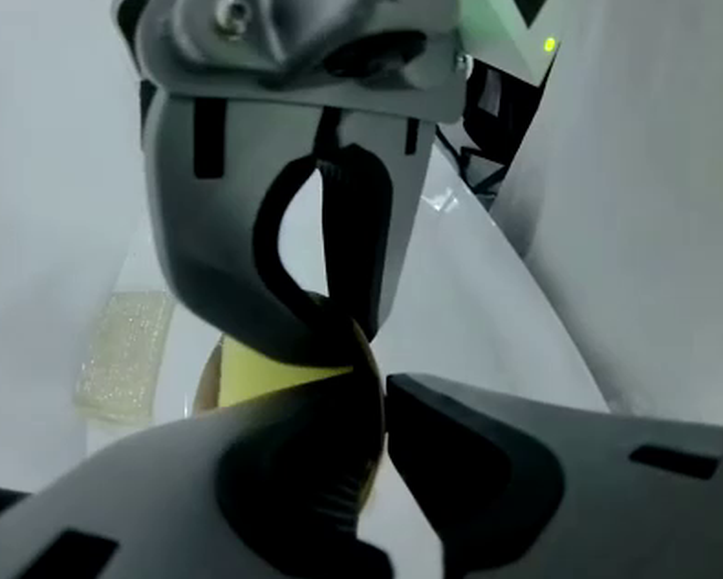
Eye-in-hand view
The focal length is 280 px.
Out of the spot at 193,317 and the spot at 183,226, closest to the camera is the spot at 183,226.
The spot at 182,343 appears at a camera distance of 23.7 cm.
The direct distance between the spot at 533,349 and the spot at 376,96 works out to 20.9 cm.
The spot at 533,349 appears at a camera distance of 19.4 cm.
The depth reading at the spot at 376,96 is 6.9 cm.
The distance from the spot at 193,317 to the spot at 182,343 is 2.7 cm.
